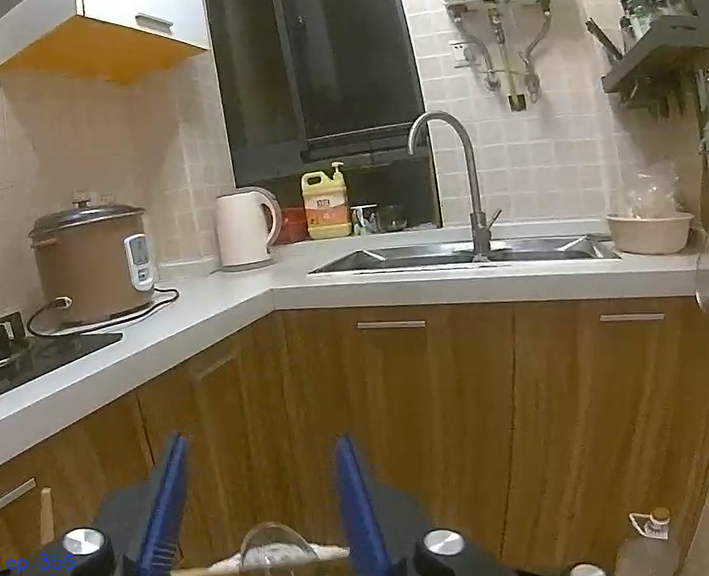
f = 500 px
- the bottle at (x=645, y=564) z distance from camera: 911 millimetres.
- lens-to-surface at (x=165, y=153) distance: 1832 millimetres.
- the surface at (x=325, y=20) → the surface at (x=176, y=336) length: 1589 millimetres.
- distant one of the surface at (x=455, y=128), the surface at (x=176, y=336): The surface at (x=455, y=128).
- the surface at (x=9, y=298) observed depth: 1122 millimetres.
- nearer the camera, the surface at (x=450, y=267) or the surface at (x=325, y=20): The surface at (x=450, y=267).
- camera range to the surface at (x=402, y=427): 1160 millimetres.
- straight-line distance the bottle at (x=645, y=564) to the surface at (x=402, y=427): 736 millimetres.
